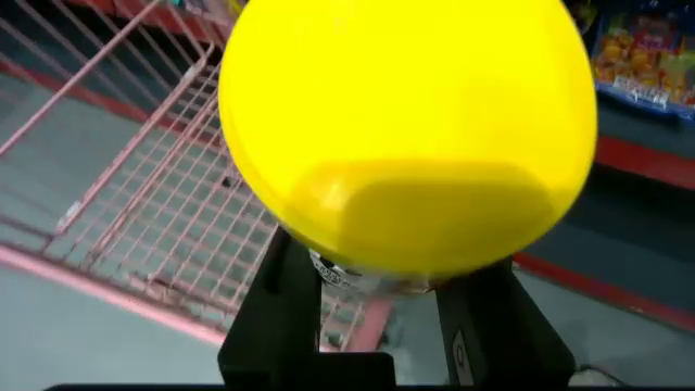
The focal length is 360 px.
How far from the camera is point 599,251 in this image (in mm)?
844

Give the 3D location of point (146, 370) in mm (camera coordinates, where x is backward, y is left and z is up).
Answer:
(-857, 487, -417)

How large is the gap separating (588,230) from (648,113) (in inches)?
16.30

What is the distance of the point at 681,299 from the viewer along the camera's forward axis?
80.3 centimetres

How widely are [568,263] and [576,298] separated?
0.12 m

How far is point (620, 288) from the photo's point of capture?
0.82m

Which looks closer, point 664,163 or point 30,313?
point 664,163

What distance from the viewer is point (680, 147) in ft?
1.66

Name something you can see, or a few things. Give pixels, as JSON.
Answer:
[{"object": "yellow lid", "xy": [407, 129]}]

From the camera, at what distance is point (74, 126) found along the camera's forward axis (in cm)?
119.9

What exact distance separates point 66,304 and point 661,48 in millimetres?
1372

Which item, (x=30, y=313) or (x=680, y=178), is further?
(x=30, y=313)

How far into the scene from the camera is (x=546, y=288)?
90.4 cm

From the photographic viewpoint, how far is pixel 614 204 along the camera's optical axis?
2.892 ft

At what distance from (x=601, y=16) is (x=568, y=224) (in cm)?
48.2

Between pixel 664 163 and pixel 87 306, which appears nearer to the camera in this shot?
pixel 664 163

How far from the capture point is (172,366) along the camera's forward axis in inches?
33.69

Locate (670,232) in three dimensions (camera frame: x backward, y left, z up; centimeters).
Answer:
(-85.2, -79.1, -8.0)
